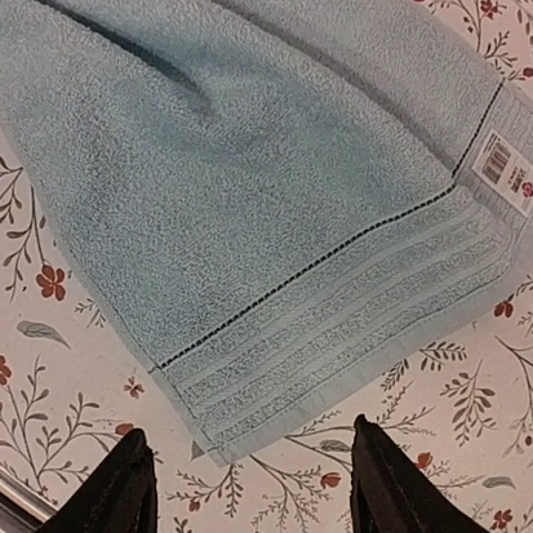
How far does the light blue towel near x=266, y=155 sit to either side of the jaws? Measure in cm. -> Right 0.9 centimetres.
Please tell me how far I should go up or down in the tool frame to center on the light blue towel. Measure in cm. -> Up 2.5 centimetres.
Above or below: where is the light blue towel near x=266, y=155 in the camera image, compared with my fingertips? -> Above.
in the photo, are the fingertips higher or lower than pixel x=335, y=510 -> Higher.
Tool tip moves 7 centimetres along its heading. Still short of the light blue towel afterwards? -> Yes.
